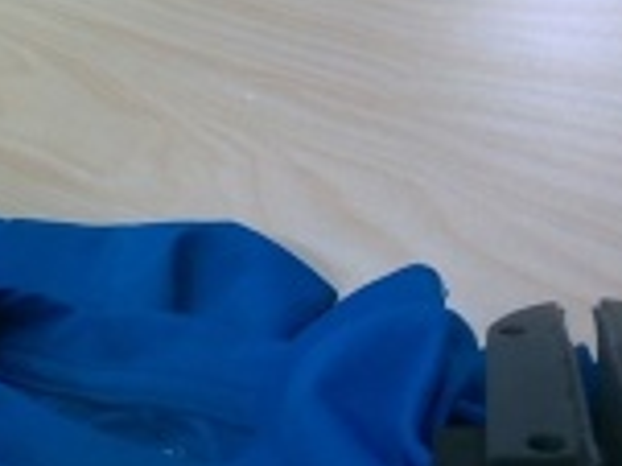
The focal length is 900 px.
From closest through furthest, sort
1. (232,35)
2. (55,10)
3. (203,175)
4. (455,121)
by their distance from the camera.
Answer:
(455,121), (203,175), (232,35), (55,10)

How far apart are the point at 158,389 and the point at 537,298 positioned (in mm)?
93

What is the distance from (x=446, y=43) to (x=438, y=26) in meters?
0.011

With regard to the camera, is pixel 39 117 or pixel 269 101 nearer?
pixel 269 101

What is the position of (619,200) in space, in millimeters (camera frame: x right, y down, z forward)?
(78, -9, 218)

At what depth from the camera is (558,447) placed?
7.7 centimetres

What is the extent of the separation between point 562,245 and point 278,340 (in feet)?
0.240

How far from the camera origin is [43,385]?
0.781 ft

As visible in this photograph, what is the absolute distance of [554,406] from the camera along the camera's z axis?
0.270 feet

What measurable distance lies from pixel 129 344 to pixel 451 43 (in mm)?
137

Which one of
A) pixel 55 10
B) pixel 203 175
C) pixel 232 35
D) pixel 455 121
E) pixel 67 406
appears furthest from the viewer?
pixel 55 10

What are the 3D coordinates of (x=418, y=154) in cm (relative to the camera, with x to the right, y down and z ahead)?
(3.1, -2.2, 25.8)

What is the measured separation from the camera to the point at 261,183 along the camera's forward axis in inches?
10.81

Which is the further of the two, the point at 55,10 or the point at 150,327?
the point at 55,10

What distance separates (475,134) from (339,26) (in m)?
0.084

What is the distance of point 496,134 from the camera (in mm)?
252

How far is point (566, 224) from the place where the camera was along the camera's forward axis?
219mm

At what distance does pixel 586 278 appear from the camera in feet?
0.673

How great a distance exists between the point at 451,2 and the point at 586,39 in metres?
0.055

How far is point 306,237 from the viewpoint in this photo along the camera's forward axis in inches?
9.86

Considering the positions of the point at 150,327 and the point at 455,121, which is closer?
the point at 150,327

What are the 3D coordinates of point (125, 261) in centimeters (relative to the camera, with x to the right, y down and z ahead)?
(-4.8, 0.8, 25.8)

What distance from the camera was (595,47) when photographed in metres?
0.263
